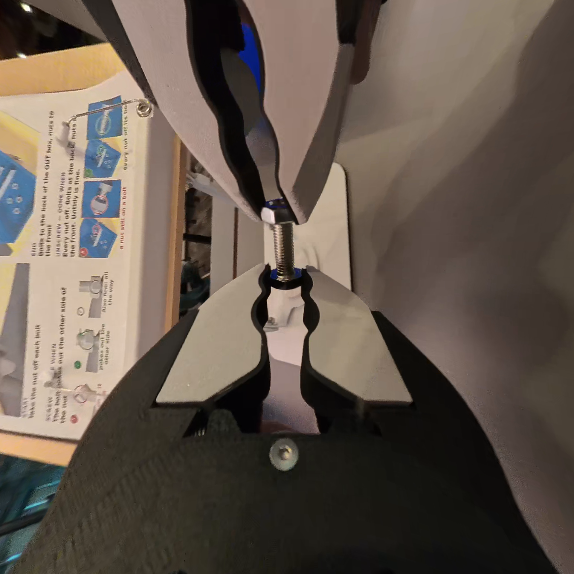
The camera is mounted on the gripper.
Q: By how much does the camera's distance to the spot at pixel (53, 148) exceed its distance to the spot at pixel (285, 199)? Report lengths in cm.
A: 10.7
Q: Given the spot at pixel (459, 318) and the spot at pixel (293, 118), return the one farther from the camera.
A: spot at pixel (459, 318)
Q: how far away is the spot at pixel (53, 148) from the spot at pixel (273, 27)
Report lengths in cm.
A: 23.9
